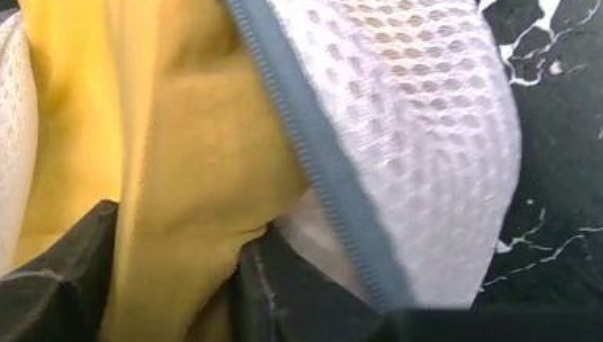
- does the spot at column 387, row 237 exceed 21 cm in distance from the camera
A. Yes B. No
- B
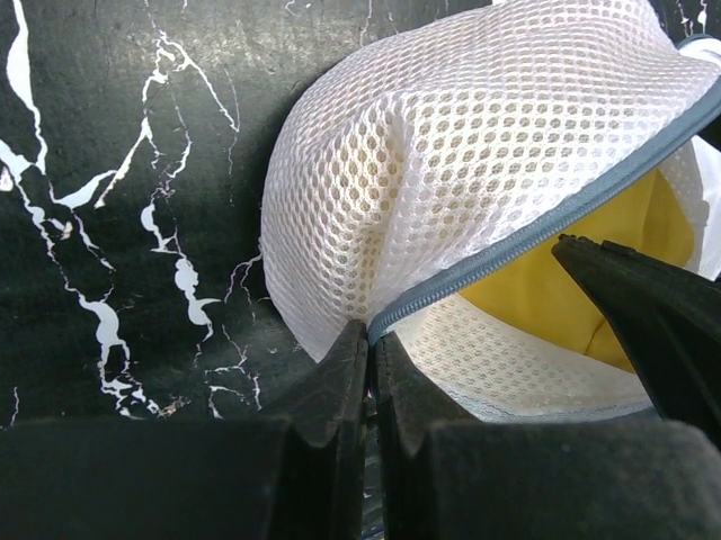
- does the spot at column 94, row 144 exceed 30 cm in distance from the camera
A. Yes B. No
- B
